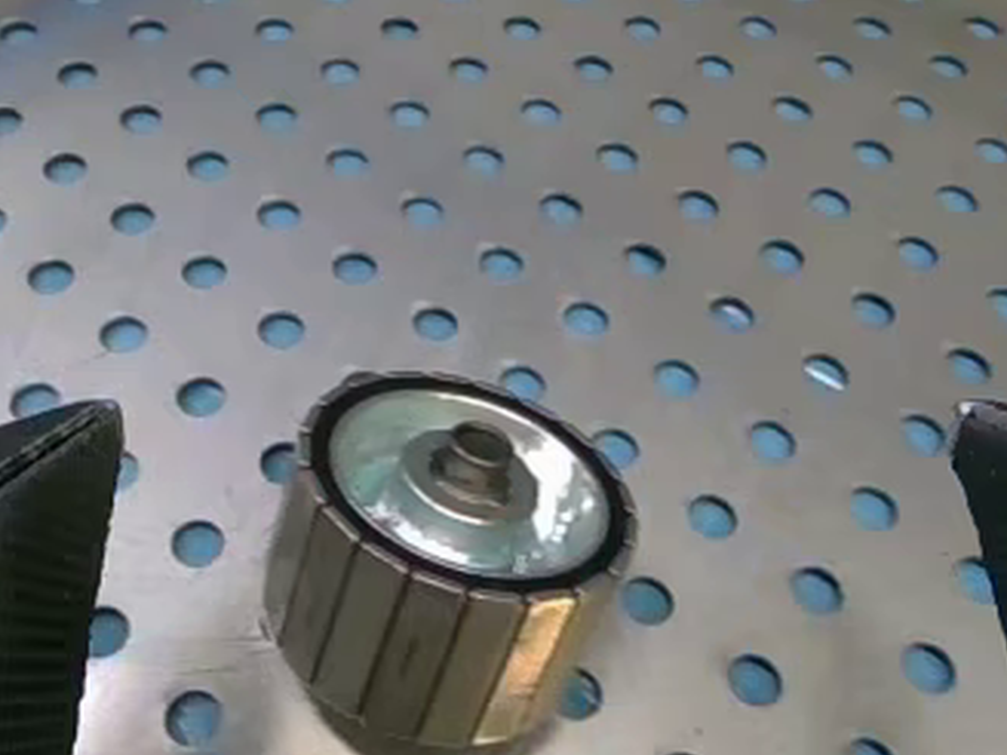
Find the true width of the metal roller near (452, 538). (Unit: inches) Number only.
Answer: 1.3
